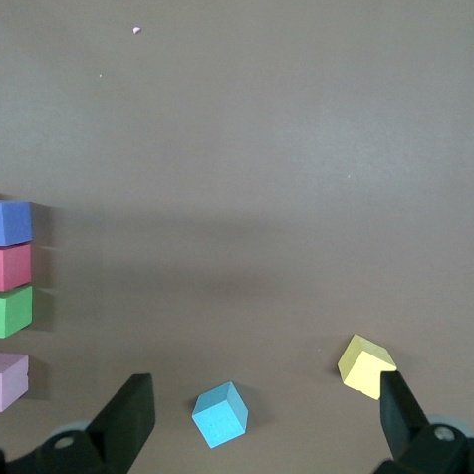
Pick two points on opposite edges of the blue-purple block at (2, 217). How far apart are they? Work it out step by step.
Real span ≈ 6.3 cm
Endpoints: (2, 200), (2, 246)
Apparent span = 246 − 200 = 46 px
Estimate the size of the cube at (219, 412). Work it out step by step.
Real span ≈ 7.9 cm
Endpoints: (208, 391), (232, 438)
Apparent span = √((232 − 208)² + (438 − 391)²) = 53 px
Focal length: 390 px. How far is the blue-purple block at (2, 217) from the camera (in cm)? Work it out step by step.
Distance from the camera = focal length × real span ÷ apparent span = 390 × 6.3 ÷ 46 = 53.4 cm
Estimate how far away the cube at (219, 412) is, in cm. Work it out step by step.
Distance from the camera = focal length × real span ÷ apparent span = 390 × 7.9 ÷ 53 = 58.1 cm
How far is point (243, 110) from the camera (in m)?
0.560
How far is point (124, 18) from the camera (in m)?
0.540
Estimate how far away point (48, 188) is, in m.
0.576
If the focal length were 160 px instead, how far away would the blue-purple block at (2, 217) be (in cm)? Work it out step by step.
Distance from the camera = focal length × real span ÷ apparent span = 160 × 6.3 ÷ 46 = 21.9 cm
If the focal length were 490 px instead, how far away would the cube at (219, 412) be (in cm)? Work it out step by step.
Distance from the camera = focal length × real span ÷ apparent span = 490 × 7.9 ÷ 53 = 73.0 cm
